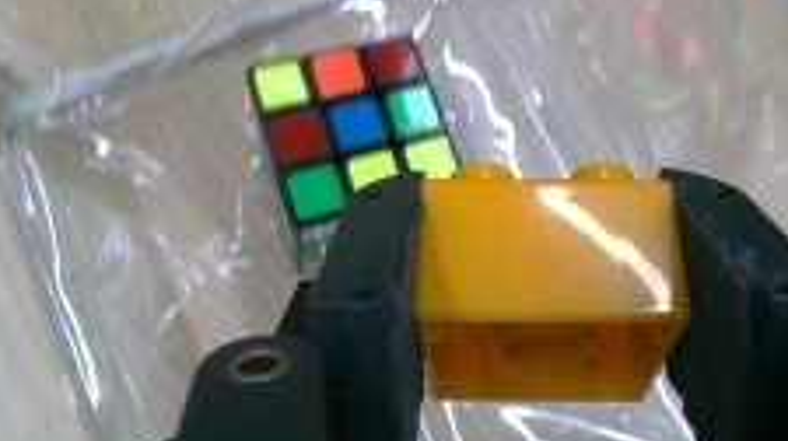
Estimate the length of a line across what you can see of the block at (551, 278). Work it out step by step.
True span: about 2.9 cm
Endpoints: (551, 180), (551, 400)
Span in the image = 400 - 180 = 220 px
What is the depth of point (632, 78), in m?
0.326
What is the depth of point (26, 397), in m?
0.247
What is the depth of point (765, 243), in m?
0.082
